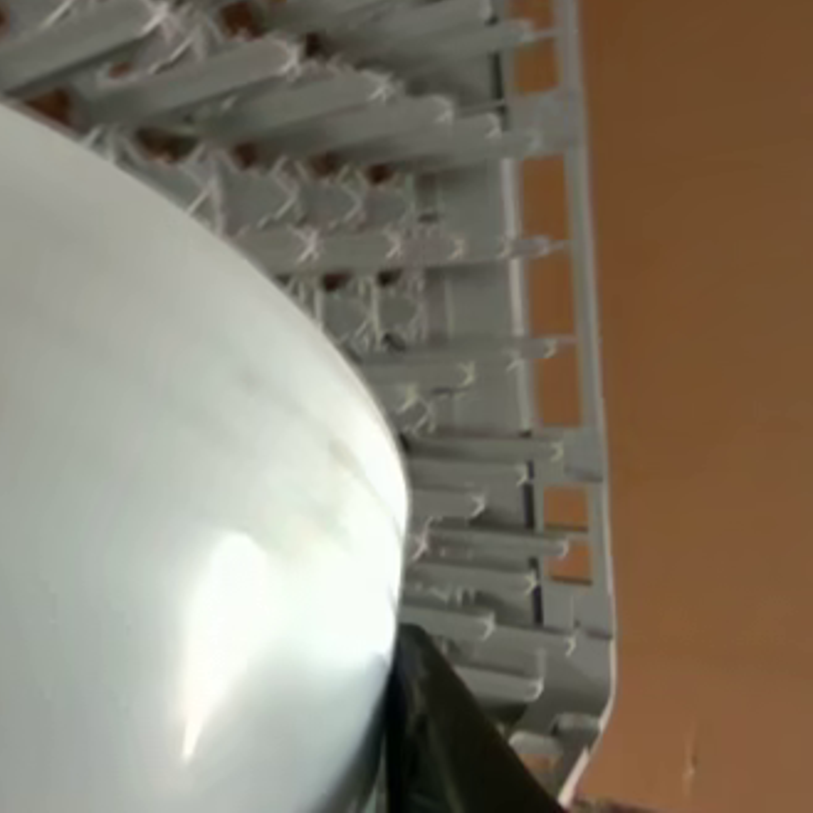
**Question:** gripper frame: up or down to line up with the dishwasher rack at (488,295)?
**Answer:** Down.

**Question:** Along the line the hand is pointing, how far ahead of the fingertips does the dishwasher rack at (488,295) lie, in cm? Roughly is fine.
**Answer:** Around 37 centimeters.

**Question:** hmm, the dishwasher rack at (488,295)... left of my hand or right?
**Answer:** Right.

